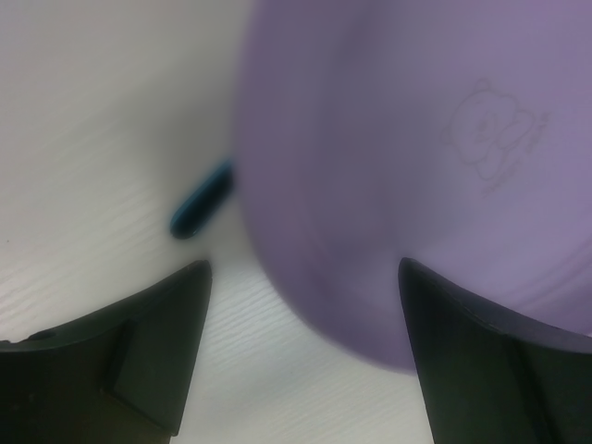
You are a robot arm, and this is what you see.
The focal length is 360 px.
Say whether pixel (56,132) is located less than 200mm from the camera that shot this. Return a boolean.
true
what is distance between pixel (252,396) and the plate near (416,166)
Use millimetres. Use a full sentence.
The vector from pixel (252,396) to the plate near (416,166) has a length of 132mm.
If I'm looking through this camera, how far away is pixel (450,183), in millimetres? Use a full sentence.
Measured from the camera, pixel (450,183) is 153mm away.
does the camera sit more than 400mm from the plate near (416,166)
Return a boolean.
false
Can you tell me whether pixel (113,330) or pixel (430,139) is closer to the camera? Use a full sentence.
Measured from the camera, the closer of pixel (113,330) and pixel (430,139) is pixel (113,330).
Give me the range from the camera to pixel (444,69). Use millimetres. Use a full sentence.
In this image, the depth of pixel (444,69) is roughly 139mm.
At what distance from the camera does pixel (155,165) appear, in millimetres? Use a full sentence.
The depth of pixel (155,165) is 136mm.
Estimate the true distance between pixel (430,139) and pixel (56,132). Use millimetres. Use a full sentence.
Taking depth into account, pixel (430,139) and pixel (56,132) are 141mm apart.
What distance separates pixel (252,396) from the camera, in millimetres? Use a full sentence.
From the look of it, pixel (252,396) is 175mm from the camera.
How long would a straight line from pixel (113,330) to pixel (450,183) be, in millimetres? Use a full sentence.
The estimated distance from pixel (450,183) to pixel (113,330) is 135mm.
